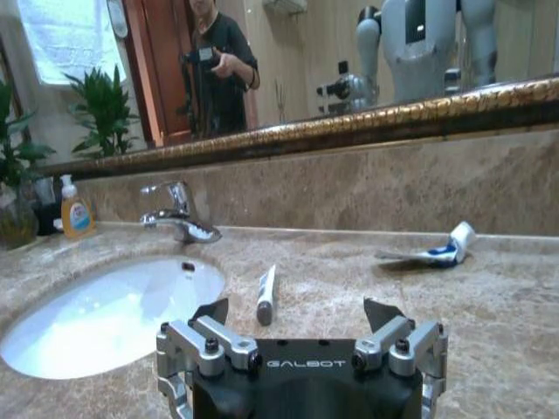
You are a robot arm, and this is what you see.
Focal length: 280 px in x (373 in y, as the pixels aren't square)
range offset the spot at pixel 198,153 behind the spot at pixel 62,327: 207 millimeters
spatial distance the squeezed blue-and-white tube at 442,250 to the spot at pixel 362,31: 1067 millimeters
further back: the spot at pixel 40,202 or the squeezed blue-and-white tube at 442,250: the spot at pixel 40,202
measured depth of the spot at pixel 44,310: 591 millimeters
